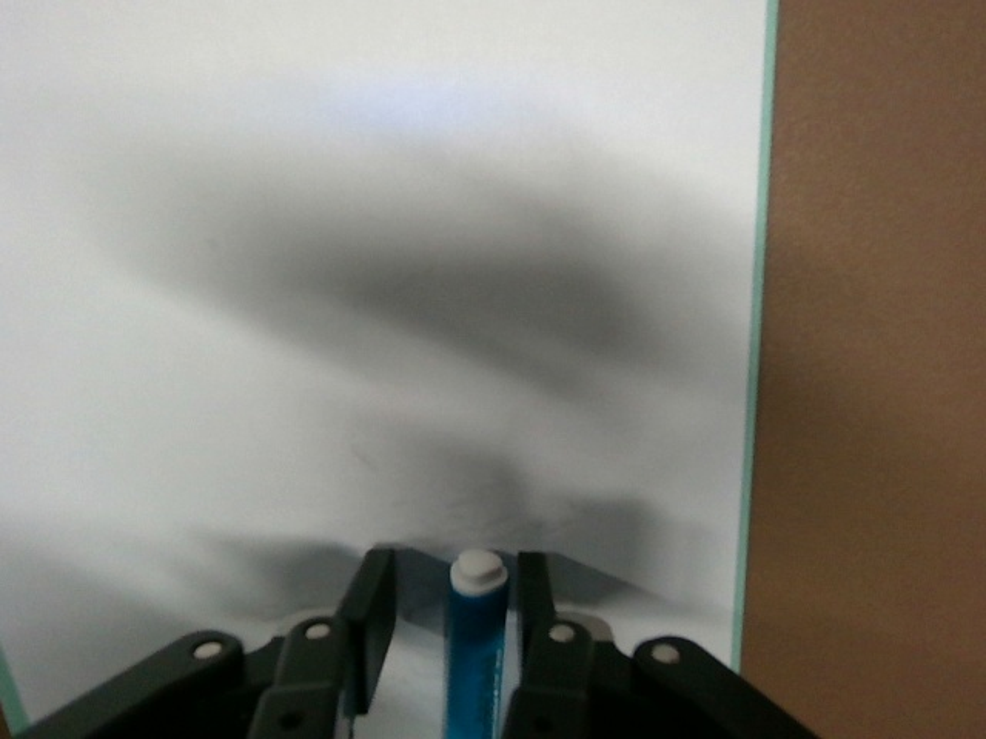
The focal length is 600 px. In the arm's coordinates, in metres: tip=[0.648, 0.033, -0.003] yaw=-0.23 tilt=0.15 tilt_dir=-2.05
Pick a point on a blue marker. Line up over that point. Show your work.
Blue marker: pixel (473, 647)
Where the gripper would land: (457, 588)
Gap right in the picture ≈ 0.005 m
Gap up in the picture ≈ -0.005 m
Picture right, in the arm's axes = (cos(yaw), sin(yaw)) = (cos(-0.23), sin(-0.23)) = (0.974, -0.228)
Picture up, in the arm's axes = (-sin(yaw), cos(yaw)) = (0.228, 0.974)
Move = gap right × picture right + gap up × picture up = 0.005 × (0.974, -0.228) + (-0.005) × (0.228, 0.974) = (0.004, -0.006) m
Goal = tip + move = (0.648, 0.033) + (0.004, -0.006) = (0.652, 0.027) m
Distance to move = √(0.004² + (-0.006)²) = 0.007 m
Lined up before moving (within 0.02 m)? 0.007 < 0.02, so yes
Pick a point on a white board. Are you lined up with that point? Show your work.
White board: pixel (387, 231)
Where the gripper would land: (457, 588)
Gap right in the picture ≈ -0.013 m
Gap up in the picture ≈ 0.096 m
Picture right, in the arm's axes = (cos(yaw), sin(yaw)) = (cos(-0.23), sin(-0.23)) = (0.974, -0.228)
Picture up, in the arm's axes = (-sin(yaw), cos(yaw)) = (0.228, 0.974)
Move = gap right × picture right + gap up × picture up = -0.013 × (0.974, -0.228) + 0.096 × (0.228, 0.974) = (0.009, 0.096) m
Goal = tip + move = (0.648, 0.033) + (0.009, 0.096) = (0.657, 0.129) m
Distance to move = √(0.009² + 0.096²) = 0.096 m
Lined up (within 0.02 m)? 0.096 ≥ 0.02, so no
